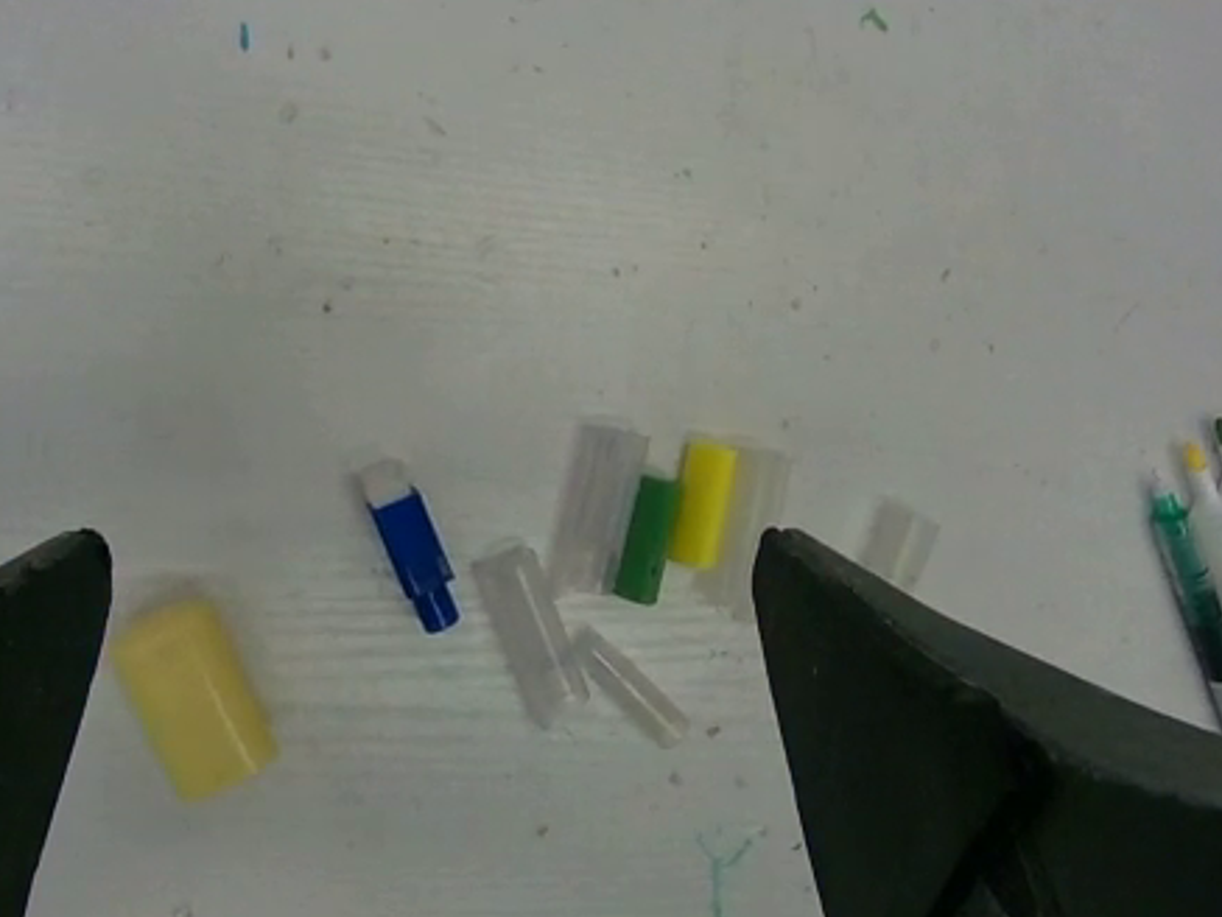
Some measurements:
* **the yellow cap @ (174, 655) width (real) (centimeters):** 2
* **the yellow cap @ (174, 655) long side (centimeters):** 4
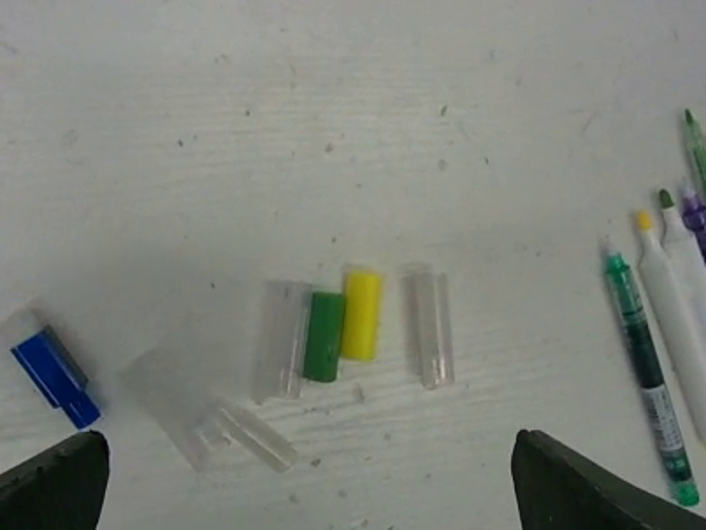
* **the blue cap @ (48, 362) long side (centimeters):** 3
